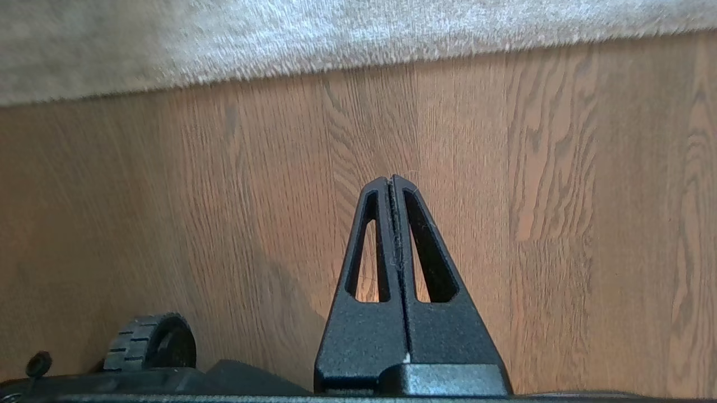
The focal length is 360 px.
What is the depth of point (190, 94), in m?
0.511
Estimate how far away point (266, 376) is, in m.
0.538
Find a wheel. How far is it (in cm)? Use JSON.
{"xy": [153, 345], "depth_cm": 48.2}
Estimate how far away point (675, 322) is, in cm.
56.0
